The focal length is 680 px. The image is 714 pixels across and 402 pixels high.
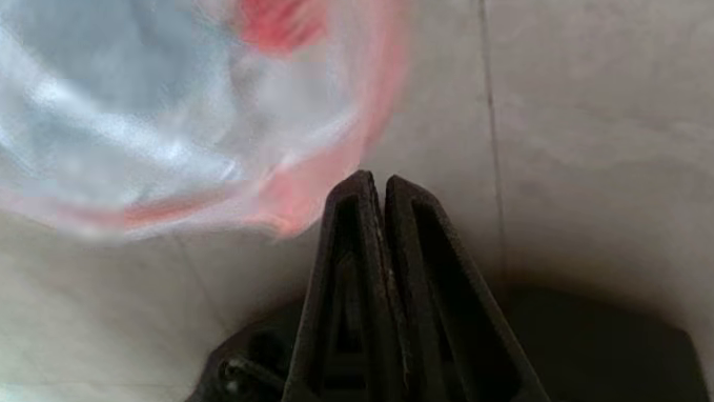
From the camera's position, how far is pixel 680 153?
0.505 meters

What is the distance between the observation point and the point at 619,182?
531 millimetres

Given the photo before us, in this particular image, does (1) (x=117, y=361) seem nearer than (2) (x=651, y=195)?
No

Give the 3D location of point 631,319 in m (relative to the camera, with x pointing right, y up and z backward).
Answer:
(0.230, -0.100, -0.578)

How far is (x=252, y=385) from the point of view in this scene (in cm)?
41.4

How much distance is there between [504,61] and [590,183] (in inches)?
5.18

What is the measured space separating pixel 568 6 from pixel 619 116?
97mm

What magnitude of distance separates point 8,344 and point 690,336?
757 millimetres

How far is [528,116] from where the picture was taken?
500 millimetres

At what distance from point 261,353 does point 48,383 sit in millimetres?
550

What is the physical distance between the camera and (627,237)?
56.8cm

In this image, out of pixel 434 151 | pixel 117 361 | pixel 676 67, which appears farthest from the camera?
pixel 117 361

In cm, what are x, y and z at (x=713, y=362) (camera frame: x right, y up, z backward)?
(34.4, -15.7, -66.4)

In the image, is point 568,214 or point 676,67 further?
point 568,214

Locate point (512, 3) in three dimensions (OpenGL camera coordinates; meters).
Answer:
(0.098, 0.126, -0.442)

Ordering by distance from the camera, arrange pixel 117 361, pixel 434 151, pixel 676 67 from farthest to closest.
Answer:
pixel 117 361 → pixel 434 151 → pixel 676 67

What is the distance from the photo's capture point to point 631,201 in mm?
542

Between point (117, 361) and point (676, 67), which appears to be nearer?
point (676, 67)

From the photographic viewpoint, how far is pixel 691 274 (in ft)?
1.923

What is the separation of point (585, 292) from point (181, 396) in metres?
0.514

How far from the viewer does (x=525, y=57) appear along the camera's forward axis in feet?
1.536

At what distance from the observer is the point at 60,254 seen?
68.1 cm

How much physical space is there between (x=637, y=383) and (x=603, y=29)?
248mm
